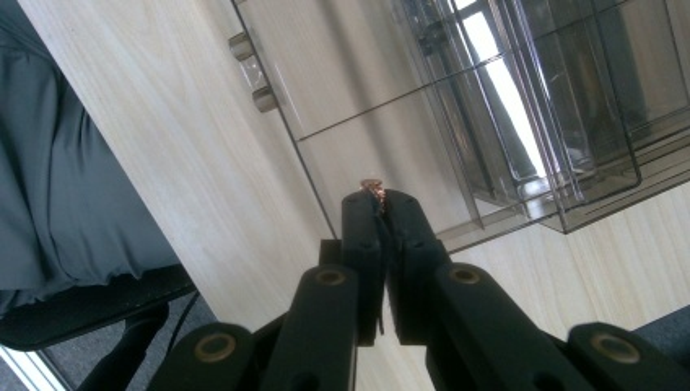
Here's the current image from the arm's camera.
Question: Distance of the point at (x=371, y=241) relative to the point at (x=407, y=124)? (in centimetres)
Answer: 17.9 centimetres

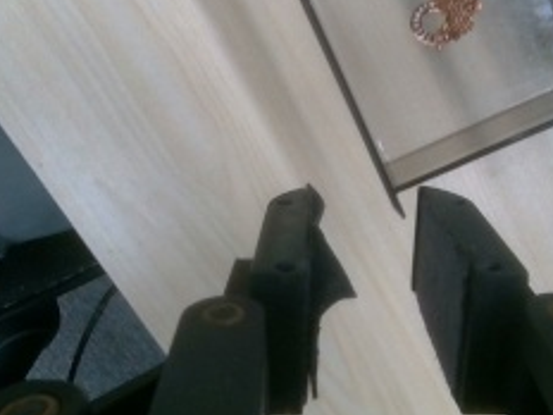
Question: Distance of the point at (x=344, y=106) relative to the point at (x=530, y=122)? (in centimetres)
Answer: 7.8 centimetres

